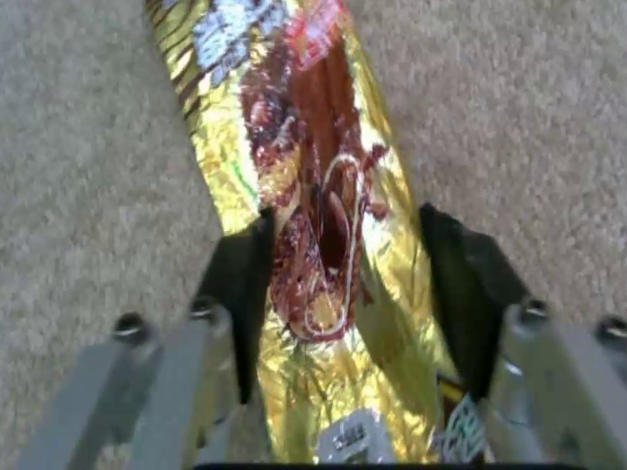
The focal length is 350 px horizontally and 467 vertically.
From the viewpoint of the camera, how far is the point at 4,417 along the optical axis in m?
0.119

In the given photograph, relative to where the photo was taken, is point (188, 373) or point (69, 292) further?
point (69, 292)

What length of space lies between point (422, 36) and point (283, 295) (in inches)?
4.00

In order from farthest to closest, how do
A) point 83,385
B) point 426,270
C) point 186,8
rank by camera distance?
point 186,8 → point 426,270 → point 83,385

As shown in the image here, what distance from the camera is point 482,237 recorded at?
9.8cm

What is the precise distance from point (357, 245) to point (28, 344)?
12.0 centimetres

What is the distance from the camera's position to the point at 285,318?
4.68 inches

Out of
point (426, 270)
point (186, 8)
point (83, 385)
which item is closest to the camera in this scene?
point (83, 385)

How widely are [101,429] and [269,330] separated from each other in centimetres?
6.1

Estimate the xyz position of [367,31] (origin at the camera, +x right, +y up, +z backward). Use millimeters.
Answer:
(23, 66, -151)

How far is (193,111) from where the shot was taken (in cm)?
14.3

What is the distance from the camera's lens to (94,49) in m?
0.161

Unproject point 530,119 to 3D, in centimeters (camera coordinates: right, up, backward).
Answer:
(8.5, 3.4, -13.5)

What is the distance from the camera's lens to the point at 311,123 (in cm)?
13.1

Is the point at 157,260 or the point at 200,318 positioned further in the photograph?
the point at 157,260

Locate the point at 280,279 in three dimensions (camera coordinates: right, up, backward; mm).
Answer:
(-11, -12, -122)

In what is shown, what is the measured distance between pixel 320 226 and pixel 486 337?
0.058m

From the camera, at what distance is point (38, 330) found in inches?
4.99

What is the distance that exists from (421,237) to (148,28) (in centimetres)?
14.1

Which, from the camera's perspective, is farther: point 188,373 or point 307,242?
point 307,242

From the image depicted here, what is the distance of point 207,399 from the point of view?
0.070 m

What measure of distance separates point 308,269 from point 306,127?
41 mm

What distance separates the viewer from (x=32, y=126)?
151 millimetres
